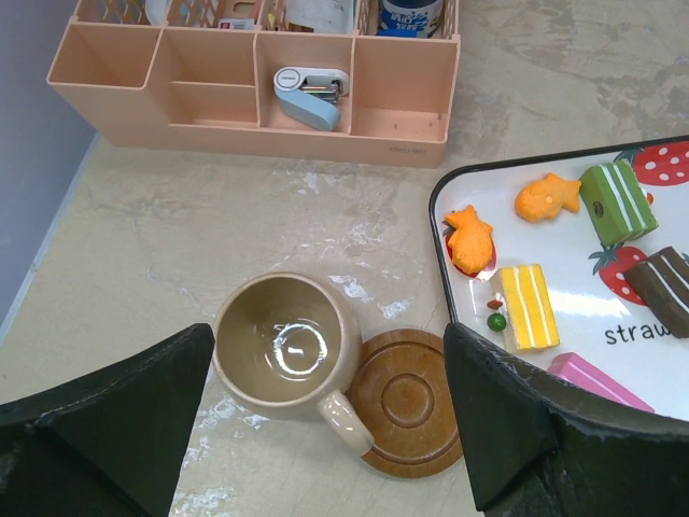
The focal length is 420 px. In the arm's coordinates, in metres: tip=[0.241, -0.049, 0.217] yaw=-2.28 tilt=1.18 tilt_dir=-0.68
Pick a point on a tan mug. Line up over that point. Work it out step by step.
Tan mug: pixel (287, 336)
Going straight down, the gripper lands at: (345, 367)
Gap right in the picture ≈ -0.050 m
Gap up in the picture ≈ 0.031 m
Picture right, in the arm's axes = (cos(yaw), sin(yaw)) = (cos(-2.28), sin(-2.28)) = (-0.651, -0.759)
Picture up, in the arm's axes = (-sin(yaw), cos(yaw)) = (0.759, -0.651)
Move = gap right × picture right + gap up × picture up = -0.050 × (-0.651, -0.759) + 0.031 × (0.759, -0.651) = (0.056, 0.018) m
Target = tip + move = (0.241, -0.049) + (0.056, 0.018) = (0.297, -0.031) m
Length of the move = √(0.056² + 0.018²) = 0.059 m
Lined up before moving (within 0.02 m)? 0.059 ≥ 0.02, so no
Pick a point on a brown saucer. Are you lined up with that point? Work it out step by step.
Brown saucer: pixel (398, 393)
Going straight down, the gripper lands at: (345, 367)
Gap right in the picture ≈ 0.037 m
Gap up in the picture ≈ -0.013 m
Picture right, in the arm's axes = (cos(yaw), sin(yaw)) = (cos(-2.28), sin(-2.28)) = (-0.651, -0.759)
Picture up, in the arm's axes = (-sin(yaw), cos(yaw)) = (0.759, -0.651)
Move = gap right × picture right + gap up × picture up = 0.037 × (-0.651, -0.759) + (-0.013) × (0.759, -0.651) = (-0.034, -0.020) m
Target = tip + move = (0.241, -0.049) + (-0.034, -0.020) = (0.207, -0.069) m
Length of the move = √((-0.034)² + (-0.020)²) = 0.039 m
Lined up (within 0.02 m)? 0.039 ≥ 0.02, so no
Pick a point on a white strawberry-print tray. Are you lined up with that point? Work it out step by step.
White strawberry-print tray: pixel (616, 333)
Going straight down, the gripper lands at: (345, 367)
Gap right in the picture ≈ 0.215 m
Gap up in the picture ≈ 0.033 m
Picture right, in the arm's axes = (cos(yaw), sin(yaw)) = (cos(-2.28), sin(-2.28)) = (-0.651, -0.759)
Picture up, in the arm's axes = (-sin(yaw), cos(yaw)) = (0.759, -0.651)
Move = gap right × picture right + gap up × picture up = 0.215 × (-0.651, -0.759) + 0.033 × (0.759, -0.651) = (-0.115, -0.185) m
Target = tip + move = (0.241, -0.049) + (-0.115, -0.185) = (0.126, -0.234) m
Length of the move = √((-0.115)² + (-0.185)²) = 0.218 m
Lined up (within 0.02 m)? 0.218 ≥ 0.02, so no
